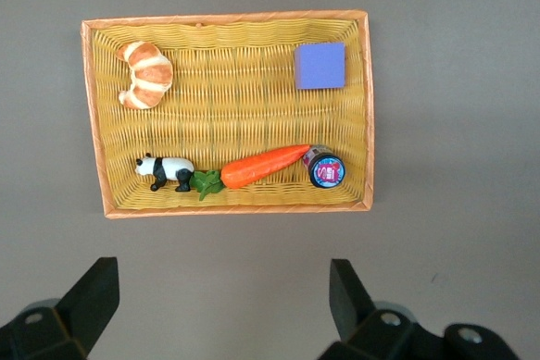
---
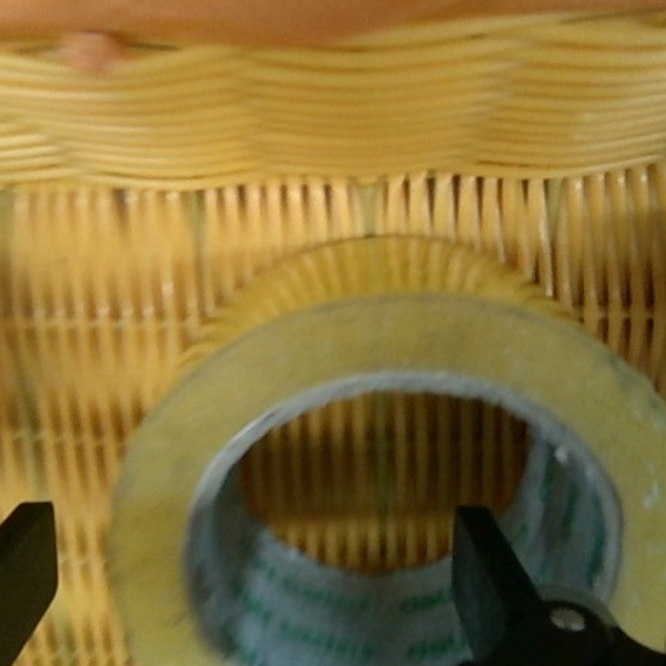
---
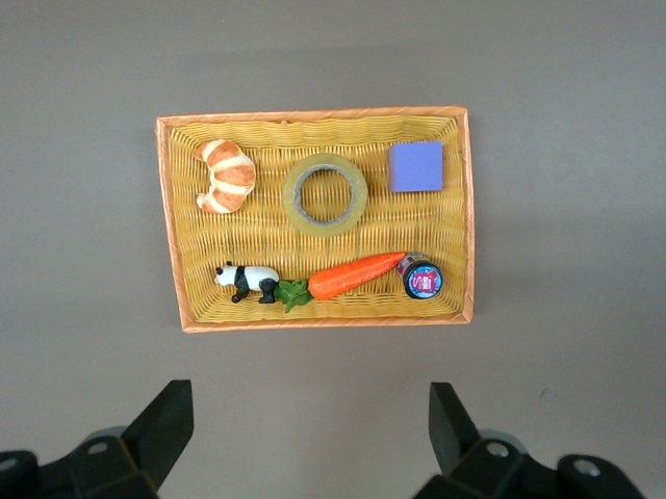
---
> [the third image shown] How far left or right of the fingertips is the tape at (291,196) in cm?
5.1 to the left
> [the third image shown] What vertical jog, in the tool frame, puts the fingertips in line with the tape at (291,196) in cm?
10.5 up
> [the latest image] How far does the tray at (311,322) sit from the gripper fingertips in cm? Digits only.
38.5
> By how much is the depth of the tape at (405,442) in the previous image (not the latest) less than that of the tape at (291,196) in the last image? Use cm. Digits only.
35.8
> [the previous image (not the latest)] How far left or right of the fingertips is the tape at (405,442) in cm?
3.9 to the right
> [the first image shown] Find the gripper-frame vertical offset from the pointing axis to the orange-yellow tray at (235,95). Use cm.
10.3 up
